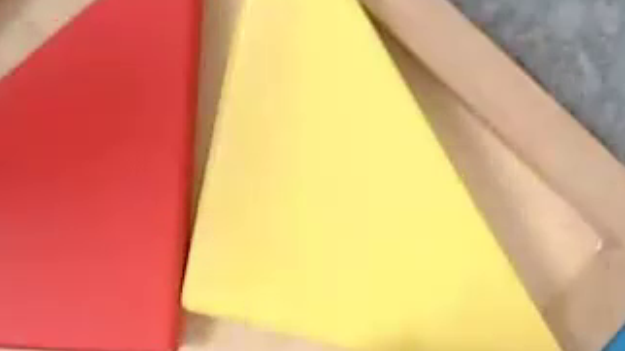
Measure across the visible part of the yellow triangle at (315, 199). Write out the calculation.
True size: about 4.7 cm
Edges: (184, 277), (433, 130)
Apparent size = sqrt((433 - 184)^2 + (277 - 130)^2) = 289 px
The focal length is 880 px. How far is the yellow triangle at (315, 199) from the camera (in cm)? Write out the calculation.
Distance = focal length * true size / apparent size = 880 * 4.7 / 289 = 14.3 cm
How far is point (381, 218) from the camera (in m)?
0.144
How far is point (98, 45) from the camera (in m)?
0.135
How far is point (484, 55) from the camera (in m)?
0.143
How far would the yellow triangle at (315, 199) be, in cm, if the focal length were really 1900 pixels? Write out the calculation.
Distance = focal length * true size / apparent size = 1900 * 4.7 / 289 = 30.9 cm
